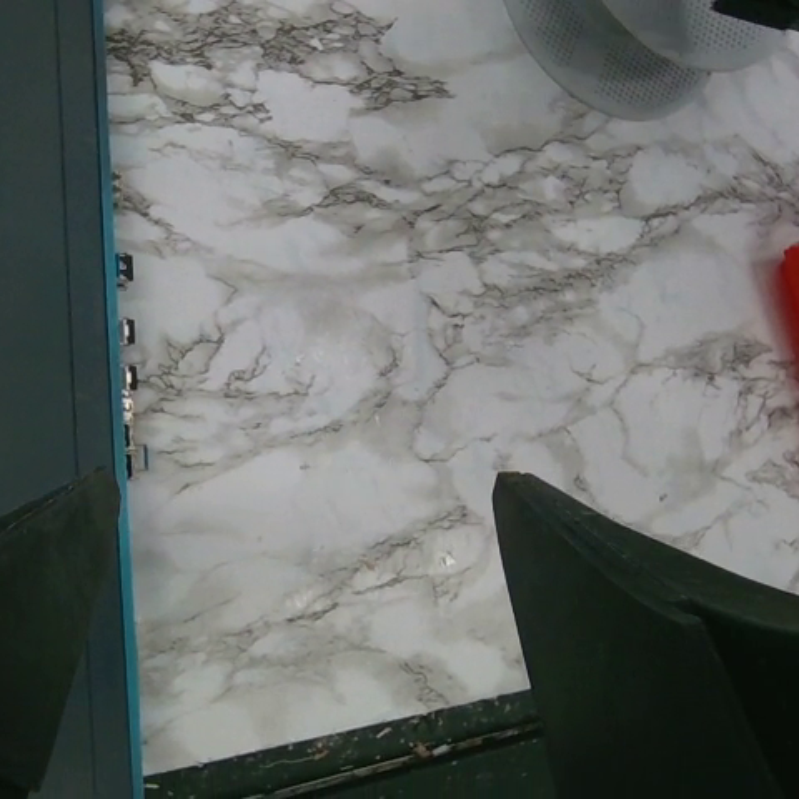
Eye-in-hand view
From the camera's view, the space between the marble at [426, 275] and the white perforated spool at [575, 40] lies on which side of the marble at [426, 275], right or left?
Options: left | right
right
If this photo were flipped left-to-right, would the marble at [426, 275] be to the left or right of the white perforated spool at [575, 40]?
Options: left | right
right
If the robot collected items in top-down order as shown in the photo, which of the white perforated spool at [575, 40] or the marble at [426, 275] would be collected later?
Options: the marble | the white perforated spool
the marble
